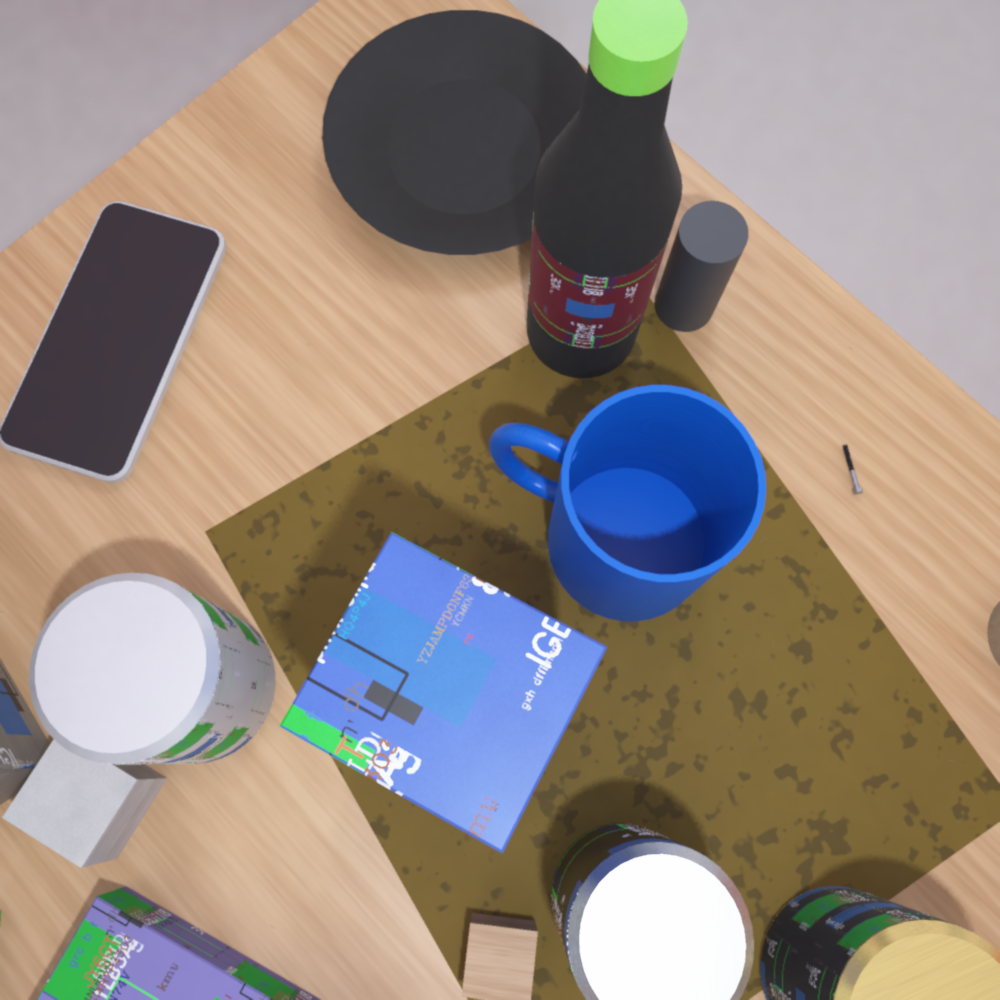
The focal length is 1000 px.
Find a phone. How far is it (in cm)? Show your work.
Position in the image: (113, 342)
Opposite edges: (58, 466), (166, 214)
Span in pixels = sqrt((166 - 58)^2 + (466 - 214)^2) = 274 px
Physical span: about 15.0 cm
Depth = focal length * physical span / span in pixels = 1000 * 15.0 / 274 = 54.7 cm
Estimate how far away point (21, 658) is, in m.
0.496
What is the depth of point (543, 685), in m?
0.300
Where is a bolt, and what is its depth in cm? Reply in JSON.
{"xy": [852, 471], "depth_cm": 51.7}
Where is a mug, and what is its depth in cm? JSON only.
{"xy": [643, 497], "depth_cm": 51.3}
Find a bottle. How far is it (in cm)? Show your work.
Position in the image: (607, 194)
Opposite edges: (535, 182), (681, 193)
Span in pixels = sqrt((681 - 535)^2 + (193 - 182)^2) = 146 px
Physical span: about 5.8 cm
Depth = focal length * physical span / span in pixels = 1000 * 5.8 / 146 = 39.7 cm
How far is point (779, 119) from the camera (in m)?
1.439
